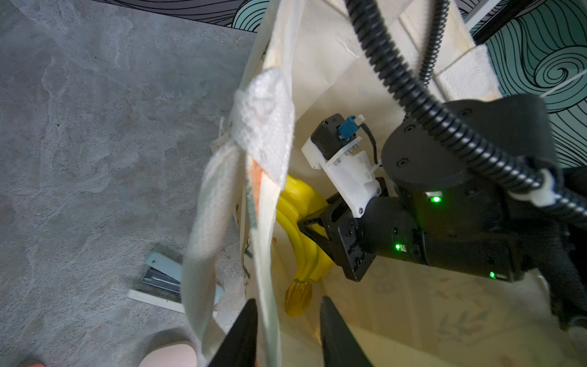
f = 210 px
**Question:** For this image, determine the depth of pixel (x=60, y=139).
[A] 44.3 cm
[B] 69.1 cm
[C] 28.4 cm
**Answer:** C

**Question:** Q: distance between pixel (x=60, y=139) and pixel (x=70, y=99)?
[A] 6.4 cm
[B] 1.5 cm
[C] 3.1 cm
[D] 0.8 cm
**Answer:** A

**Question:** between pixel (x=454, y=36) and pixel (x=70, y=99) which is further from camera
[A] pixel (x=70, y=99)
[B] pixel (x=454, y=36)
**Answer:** A

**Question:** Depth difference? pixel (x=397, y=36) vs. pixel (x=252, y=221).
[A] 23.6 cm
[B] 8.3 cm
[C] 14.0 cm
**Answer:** B

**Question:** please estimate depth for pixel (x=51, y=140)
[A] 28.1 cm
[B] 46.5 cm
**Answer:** A

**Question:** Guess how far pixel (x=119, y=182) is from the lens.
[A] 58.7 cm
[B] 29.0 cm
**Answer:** B

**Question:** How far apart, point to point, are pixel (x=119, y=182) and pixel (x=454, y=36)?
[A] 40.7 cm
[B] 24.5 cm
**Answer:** A

